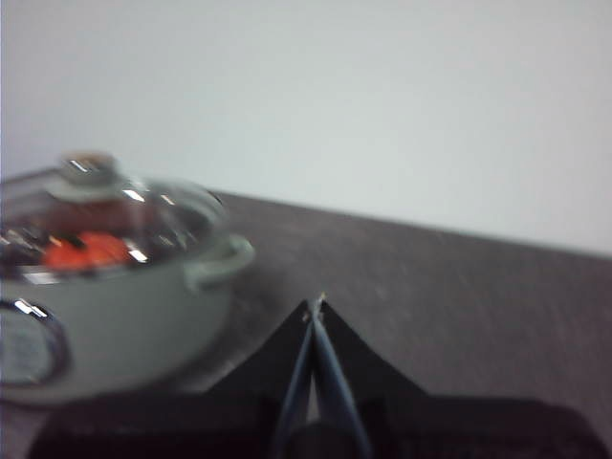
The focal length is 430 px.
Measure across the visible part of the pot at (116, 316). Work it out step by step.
True size ≈ 19.6 cm
Edge pixels: (127, 173), (127, 389)
Apparent size = 389 - 173 = 216 px
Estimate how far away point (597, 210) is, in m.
0.709
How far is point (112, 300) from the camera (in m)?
0.321
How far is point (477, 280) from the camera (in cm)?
61.4
